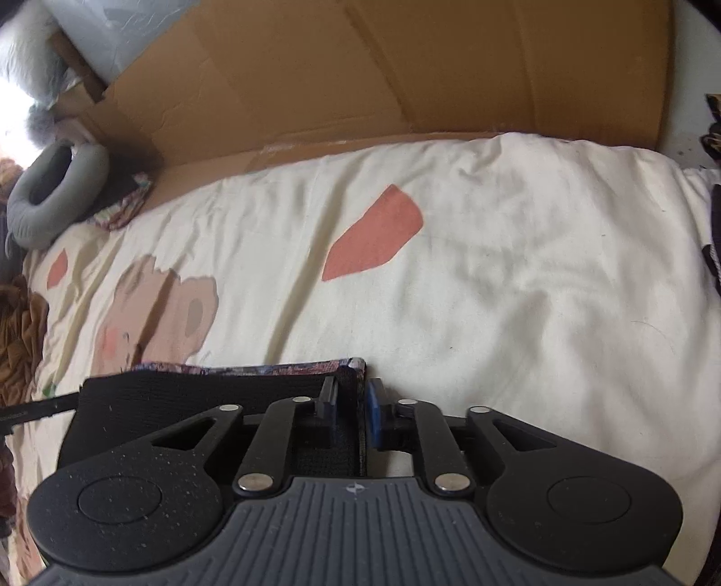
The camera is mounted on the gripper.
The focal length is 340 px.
* **range to the spot at pixel (165, 231) (centimetres):** 33.6
* **depth reading for the spot at pixel (506, 448) (centimetres):** 6.4
* **the spot at pixel (232, 332) distance from lens (centimetres):** 22.0
* **farther object (the spot at pixel (409, 355) | the spot at pixel (418, 256)):** spot at pixel (418, 256)
